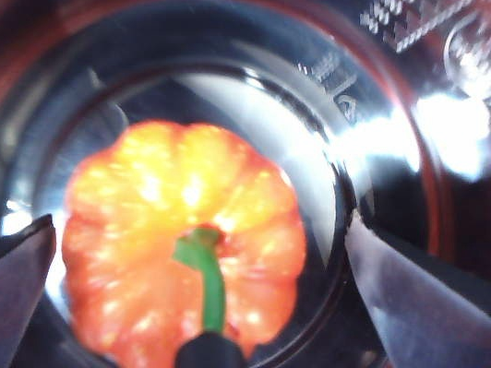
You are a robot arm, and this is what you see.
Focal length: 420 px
<question>The pumpkin at <185, 243> within 1.5 cm of the fingers' ends? Answer yes or no.</question>
<answer>No.</answer>
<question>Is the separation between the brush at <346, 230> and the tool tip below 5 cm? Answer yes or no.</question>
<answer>Not in the image.</answer>
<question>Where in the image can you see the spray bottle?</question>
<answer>Not in frame.</answer>
